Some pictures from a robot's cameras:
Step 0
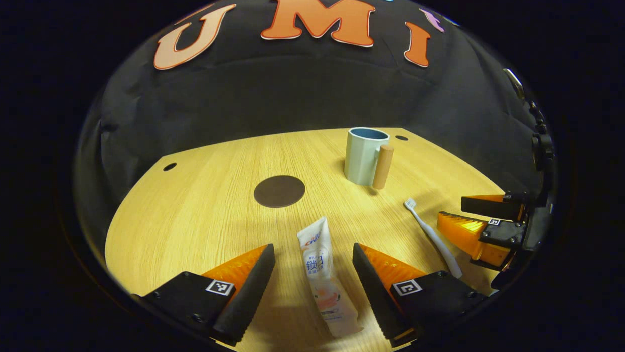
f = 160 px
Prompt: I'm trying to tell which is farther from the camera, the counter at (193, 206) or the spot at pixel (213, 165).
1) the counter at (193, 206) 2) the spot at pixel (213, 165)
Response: 2

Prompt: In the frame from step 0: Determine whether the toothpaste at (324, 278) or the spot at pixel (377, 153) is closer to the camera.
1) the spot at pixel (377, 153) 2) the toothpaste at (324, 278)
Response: 2

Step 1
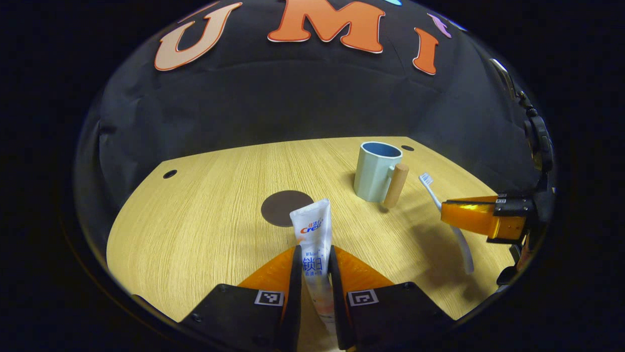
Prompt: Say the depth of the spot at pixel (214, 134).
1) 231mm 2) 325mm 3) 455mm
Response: 3

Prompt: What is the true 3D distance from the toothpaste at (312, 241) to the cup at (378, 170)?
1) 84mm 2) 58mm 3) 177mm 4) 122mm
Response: 3

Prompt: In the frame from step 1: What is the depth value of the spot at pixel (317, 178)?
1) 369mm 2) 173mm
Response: 1

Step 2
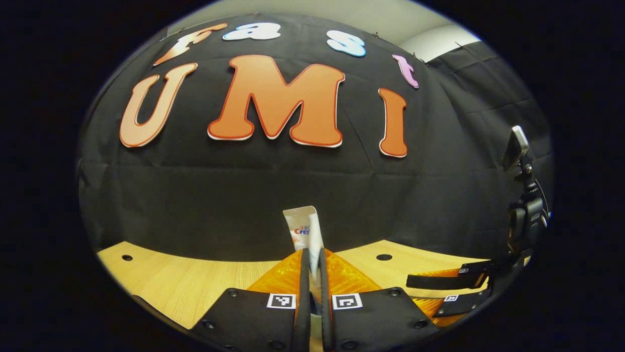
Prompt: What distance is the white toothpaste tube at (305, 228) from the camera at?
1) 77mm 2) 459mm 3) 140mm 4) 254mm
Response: 3

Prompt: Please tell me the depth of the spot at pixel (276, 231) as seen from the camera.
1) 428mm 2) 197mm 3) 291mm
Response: 1

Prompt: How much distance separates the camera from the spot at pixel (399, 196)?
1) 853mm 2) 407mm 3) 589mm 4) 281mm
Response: 3

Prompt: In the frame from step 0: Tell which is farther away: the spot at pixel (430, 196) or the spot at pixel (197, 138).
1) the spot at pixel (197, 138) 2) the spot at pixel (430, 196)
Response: 1

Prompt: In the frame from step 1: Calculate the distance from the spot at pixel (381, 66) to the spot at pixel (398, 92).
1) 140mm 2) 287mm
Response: 1

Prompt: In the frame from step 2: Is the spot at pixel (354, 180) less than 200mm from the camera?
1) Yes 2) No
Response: 2

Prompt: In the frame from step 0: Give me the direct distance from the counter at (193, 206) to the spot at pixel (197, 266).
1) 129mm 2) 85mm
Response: 1

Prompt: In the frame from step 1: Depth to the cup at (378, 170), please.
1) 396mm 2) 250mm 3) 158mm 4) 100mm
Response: 2

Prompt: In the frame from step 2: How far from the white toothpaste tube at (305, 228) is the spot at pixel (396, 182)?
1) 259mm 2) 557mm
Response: 2

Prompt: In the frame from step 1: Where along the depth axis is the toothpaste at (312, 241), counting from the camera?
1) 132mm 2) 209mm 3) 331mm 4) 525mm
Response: 1

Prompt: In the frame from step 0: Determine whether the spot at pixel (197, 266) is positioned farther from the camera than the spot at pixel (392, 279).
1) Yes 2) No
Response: 1

